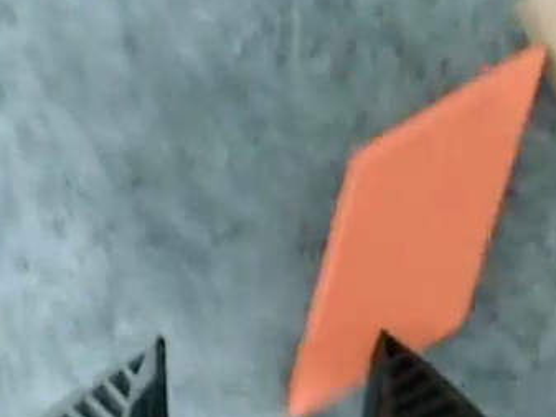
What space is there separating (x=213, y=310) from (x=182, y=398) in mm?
18

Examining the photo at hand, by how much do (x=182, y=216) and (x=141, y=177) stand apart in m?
0.01

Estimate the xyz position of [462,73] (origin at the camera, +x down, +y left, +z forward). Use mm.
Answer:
(-24, -32, 135)

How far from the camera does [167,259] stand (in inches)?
5.52

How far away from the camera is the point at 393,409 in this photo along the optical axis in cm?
10.5

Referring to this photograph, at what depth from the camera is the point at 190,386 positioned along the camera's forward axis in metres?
0.14

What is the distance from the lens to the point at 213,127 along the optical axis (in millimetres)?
139

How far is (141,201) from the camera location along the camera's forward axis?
0.14 metres

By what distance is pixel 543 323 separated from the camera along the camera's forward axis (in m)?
0.14

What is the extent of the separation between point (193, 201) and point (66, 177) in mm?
25

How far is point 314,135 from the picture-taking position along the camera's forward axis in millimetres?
138

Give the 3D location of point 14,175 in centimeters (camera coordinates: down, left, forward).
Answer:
(-0.6, 5.0, 14.1)

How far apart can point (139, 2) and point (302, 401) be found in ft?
0.26

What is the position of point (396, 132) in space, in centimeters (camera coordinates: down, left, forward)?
(-1.2, -2.0, 12.6)

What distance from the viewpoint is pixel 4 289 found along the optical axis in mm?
142

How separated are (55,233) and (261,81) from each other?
4.8 centimetres

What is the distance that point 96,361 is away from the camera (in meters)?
0.14

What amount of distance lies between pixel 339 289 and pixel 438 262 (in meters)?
0.02
